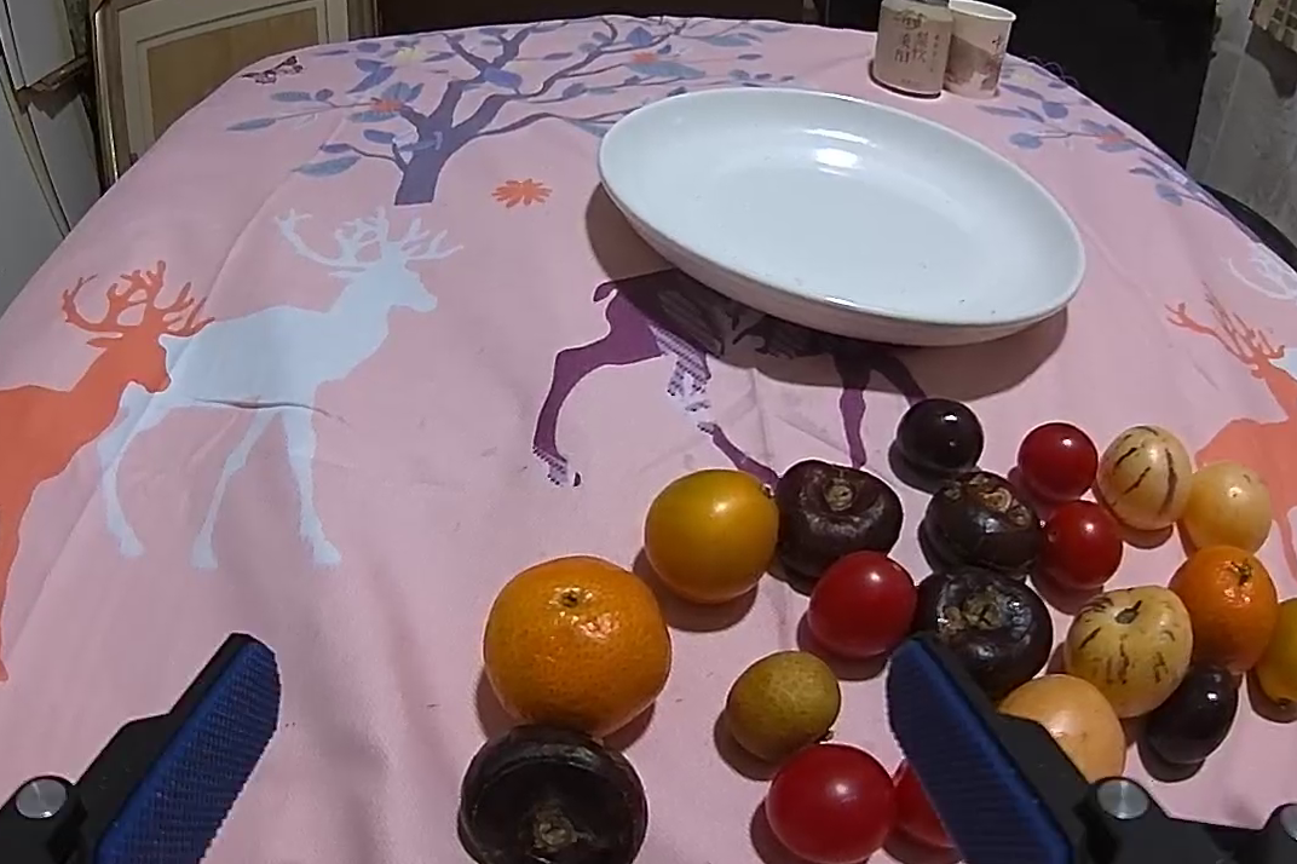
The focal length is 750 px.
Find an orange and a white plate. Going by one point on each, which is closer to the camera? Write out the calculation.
Orange: at (575, 634), depth ≈ 16.9 cm
White plate: at (836, 214), depth ≈ 37.4 cm
Compare the depths: 16.9 < 37.4
Closer to the camera: orange
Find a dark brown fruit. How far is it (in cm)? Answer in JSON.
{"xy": [991, 618], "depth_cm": 18.5}
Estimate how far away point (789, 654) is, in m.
0.177
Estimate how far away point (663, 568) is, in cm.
20.5
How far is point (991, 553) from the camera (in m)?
0.202
